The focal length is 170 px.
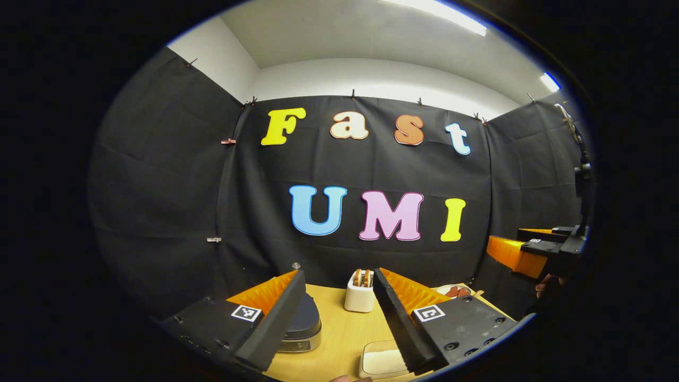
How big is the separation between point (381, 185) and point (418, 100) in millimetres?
836

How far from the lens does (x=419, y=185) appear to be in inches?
35.80

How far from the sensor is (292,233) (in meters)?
0.94

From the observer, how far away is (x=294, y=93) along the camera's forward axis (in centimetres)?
109.5

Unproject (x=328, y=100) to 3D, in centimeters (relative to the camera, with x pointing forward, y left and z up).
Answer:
(103.5, 8.6, 75.4)

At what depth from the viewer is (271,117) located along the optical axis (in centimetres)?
104.9

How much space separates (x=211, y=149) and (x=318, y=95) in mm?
888

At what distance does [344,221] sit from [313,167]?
39.9 centimetres

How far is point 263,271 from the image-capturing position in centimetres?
92.5

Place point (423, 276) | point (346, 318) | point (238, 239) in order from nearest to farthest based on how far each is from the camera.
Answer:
point (346, 318)
point (423, 276)
point (238, 239)

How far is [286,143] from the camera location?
1.02 meters

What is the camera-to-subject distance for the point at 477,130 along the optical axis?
0.83 metres

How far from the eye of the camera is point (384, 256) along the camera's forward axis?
0.88 m

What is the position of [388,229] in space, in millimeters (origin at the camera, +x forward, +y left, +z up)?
(904, -268, -228)

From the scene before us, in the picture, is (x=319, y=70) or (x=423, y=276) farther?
(x=319, y=70)

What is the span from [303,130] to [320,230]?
72.4cm

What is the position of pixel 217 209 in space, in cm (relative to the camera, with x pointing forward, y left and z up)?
(91.3, 81.9, -11.5)

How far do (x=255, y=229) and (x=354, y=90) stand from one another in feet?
4.26

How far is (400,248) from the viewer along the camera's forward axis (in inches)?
34.28

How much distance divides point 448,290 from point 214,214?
4.871 feet

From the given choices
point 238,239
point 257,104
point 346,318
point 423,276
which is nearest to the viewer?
point 346,318

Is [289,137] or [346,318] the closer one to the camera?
[346,318]
